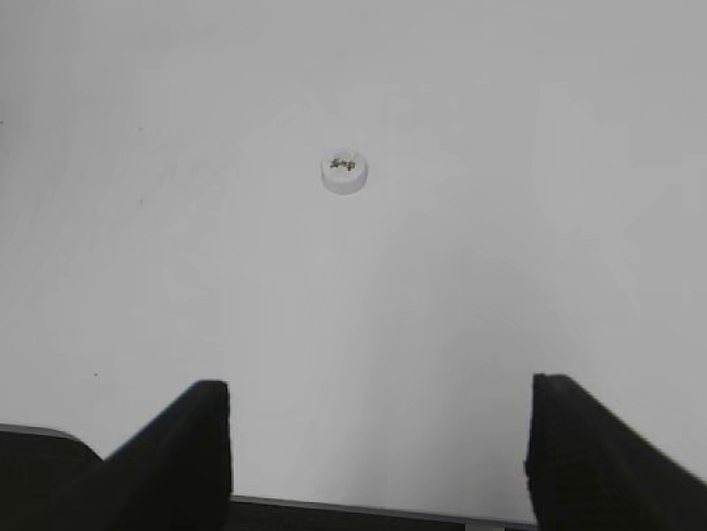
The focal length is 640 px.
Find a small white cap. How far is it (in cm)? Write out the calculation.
Location: (344, 164)
Edge pixels: (322, 171), (367, 171)
Apparent size = 367 - 322 = 45 px
Real size ~ 3.0 cm
Distance = focal length * real size / apparent size = 640 * 3.0 / 45 = 42.7 cm
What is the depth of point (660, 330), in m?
0.387
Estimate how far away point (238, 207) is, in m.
0.421
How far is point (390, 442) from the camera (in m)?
0.348
